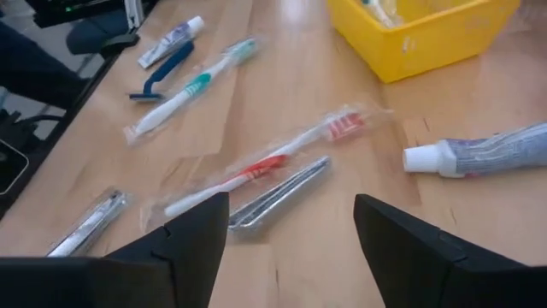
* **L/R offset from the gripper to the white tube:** Right: 4.5 in.
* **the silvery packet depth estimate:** 7.4 in.
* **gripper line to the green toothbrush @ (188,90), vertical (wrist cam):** Up: 0.7 in.
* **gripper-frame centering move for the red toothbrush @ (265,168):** Left: 0.6 in, down: 1.0 in.
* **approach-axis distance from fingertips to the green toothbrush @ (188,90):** 7.7 in.
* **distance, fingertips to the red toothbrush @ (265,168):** 3.9 in.
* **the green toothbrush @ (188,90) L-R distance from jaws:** Left: 3.8 in.
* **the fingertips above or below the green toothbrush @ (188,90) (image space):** Below.
